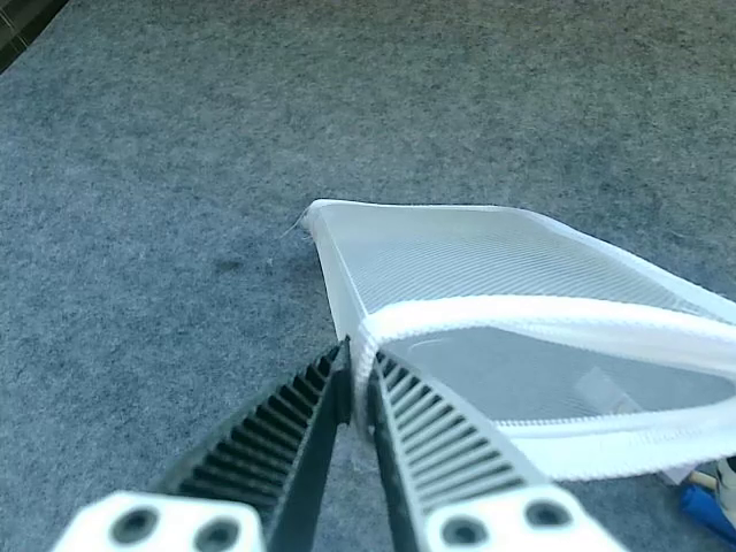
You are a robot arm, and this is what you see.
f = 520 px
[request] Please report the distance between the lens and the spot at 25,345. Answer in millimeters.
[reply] 318 mm
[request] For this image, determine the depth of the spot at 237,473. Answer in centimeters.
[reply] 8.8 cm
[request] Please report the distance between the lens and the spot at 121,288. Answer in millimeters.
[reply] 328 mm
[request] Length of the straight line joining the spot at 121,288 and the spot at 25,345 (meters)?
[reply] 0.065 m
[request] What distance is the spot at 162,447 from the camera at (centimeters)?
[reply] 28.2 cm
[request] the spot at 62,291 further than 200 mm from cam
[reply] yes
